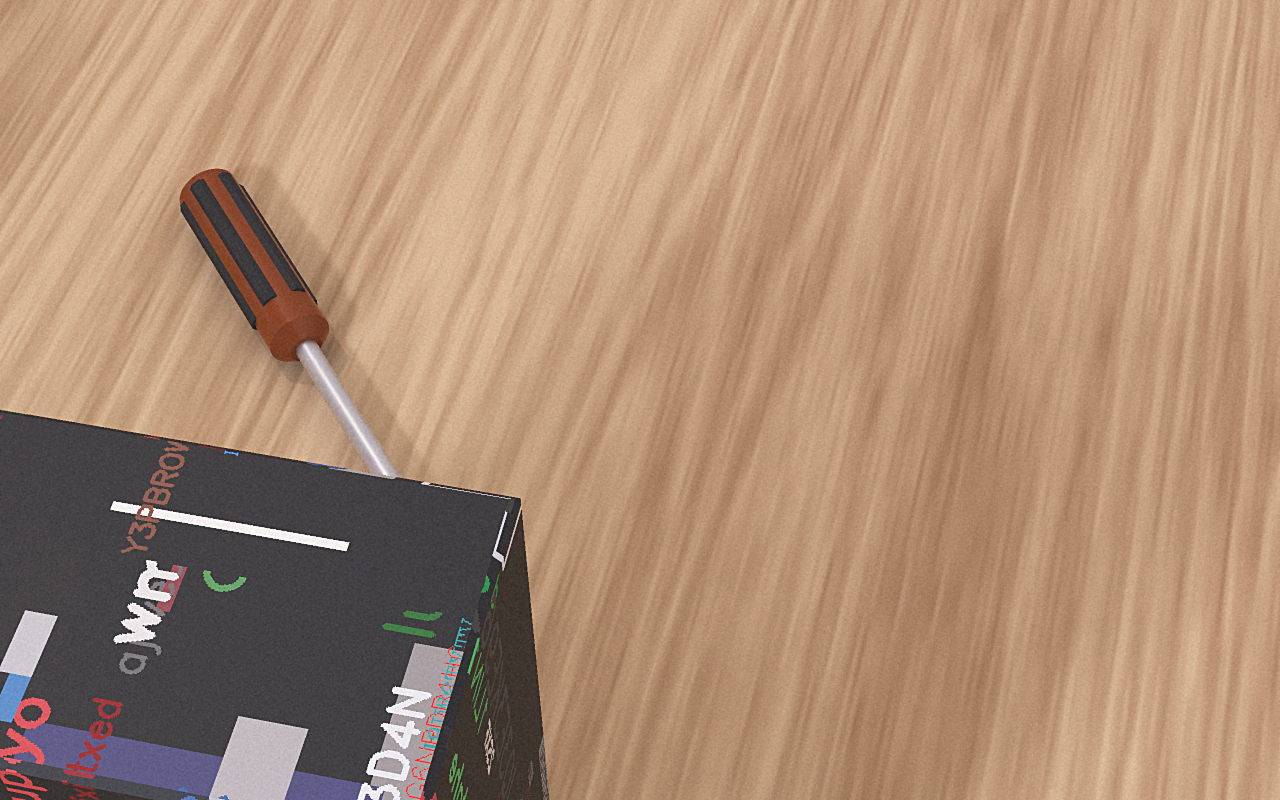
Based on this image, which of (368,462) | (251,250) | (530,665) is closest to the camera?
(530,665)

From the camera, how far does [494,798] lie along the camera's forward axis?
196 millimetres

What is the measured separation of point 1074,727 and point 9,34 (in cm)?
28.2

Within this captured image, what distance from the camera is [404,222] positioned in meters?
0.44

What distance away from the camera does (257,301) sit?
0.41 metres

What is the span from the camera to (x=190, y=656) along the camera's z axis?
0.570ft

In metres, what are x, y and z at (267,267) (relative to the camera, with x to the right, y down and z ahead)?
(-0.074, -0.026, 0.413)

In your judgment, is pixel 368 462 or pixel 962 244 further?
pixel 962 244

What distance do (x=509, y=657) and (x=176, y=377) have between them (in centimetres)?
23.8

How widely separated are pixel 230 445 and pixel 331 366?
0.03 metres

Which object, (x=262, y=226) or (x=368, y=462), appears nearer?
(x=368, y=462)

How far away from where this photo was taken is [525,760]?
210mm

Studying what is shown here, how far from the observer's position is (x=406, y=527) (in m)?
0.18

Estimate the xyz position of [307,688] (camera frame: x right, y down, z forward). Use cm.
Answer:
(-2.7, 2.4, 17.2)

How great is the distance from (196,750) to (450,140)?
0.970 feet

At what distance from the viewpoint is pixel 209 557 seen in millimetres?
179

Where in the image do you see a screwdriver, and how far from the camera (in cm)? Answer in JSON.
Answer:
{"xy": [272, 295], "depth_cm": 40.8}

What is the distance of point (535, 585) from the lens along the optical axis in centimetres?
38.4
